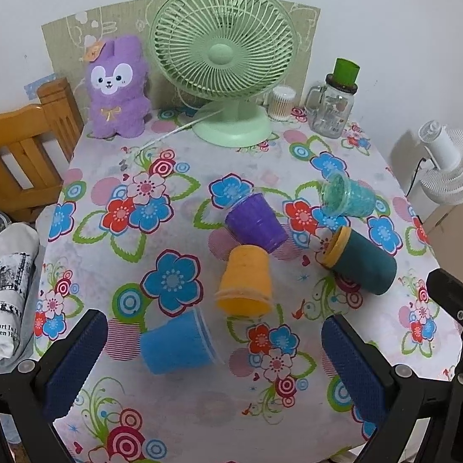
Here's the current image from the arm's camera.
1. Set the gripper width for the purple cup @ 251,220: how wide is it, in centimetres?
6.2
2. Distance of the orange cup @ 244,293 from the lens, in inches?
10.7
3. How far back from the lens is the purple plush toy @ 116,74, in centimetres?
40.6
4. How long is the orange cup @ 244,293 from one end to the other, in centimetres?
9.0
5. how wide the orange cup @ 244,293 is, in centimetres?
5.8
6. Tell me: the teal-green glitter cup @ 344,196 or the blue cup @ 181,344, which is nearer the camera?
blue cup
